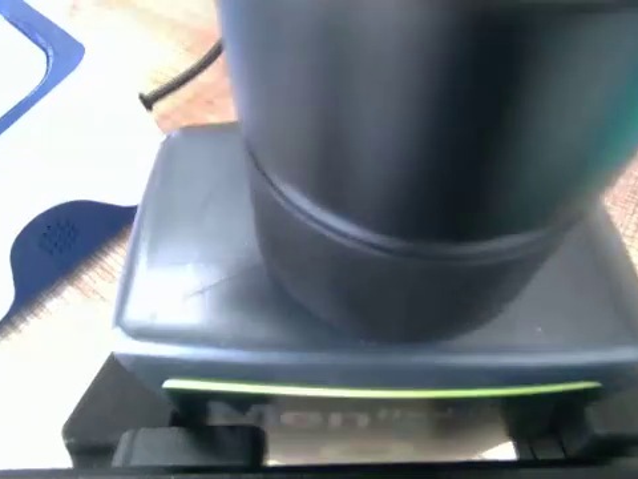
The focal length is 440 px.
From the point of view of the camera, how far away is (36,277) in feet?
0.549

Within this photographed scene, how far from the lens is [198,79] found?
23.6 centimetres

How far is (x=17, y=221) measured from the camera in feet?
0.492

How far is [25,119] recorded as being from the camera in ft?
0.451

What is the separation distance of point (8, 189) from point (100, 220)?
0.122 feet

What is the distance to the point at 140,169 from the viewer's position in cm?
17.7

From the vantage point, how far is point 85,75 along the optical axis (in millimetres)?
143

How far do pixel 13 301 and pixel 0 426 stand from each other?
0.152 ft

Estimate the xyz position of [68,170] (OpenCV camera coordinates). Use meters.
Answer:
(-0.092, -0.025, 0.155)

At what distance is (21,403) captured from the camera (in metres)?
0.161

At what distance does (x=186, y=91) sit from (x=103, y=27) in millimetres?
116

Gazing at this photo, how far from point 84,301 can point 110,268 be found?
0.058 feet

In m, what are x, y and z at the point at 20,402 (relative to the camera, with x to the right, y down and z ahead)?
(-0.114, 0.063, 0.161)

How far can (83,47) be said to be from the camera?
145 mm

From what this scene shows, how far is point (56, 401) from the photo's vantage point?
16.0 cm

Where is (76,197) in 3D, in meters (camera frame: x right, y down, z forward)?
(-0.093, -0.016, 0.162)
